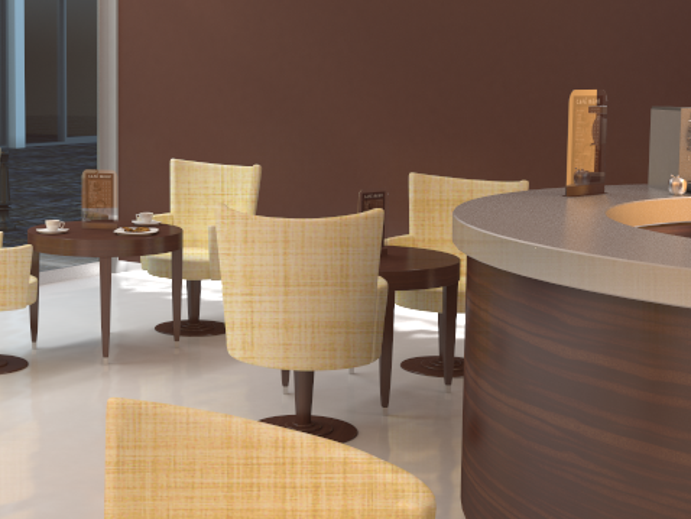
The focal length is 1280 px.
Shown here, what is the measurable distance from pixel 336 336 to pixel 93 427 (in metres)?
1.20

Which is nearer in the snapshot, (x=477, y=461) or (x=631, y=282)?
(x=631, y=282)

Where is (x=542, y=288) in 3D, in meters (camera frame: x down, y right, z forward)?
(0.08, 0.56, 3.76)

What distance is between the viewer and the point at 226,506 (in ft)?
7.16

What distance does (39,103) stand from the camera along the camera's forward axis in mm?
9036

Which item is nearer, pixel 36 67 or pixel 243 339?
pixel 243 339

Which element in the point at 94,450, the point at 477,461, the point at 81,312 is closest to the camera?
the point at 477,461

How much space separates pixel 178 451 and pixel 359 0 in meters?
6.59

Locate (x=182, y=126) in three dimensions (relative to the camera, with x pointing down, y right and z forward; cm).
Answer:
(-98, -120, 937)

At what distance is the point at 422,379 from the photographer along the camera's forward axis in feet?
22.0

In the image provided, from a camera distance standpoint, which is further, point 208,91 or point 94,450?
point 208,91

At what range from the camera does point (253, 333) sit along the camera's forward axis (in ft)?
17.6

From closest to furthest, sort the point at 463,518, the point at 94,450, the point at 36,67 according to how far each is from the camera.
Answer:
the point at 463,518
the point at 94,450
the point at 36,67

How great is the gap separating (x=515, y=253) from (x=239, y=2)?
18.5 ft

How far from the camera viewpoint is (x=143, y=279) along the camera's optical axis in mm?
9574

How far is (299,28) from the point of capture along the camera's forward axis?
28.7ft

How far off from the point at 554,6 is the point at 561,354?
169 inches

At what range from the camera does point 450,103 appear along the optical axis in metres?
8.13

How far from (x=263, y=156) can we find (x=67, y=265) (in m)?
1.74

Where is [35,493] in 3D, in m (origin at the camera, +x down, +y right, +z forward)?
(0.88, -1.16, 4.75)

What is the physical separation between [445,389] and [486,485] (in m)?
2.30

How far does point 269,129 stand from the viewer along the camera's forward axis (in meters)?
8.97

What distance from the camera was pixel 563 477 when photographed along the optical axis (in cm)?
373
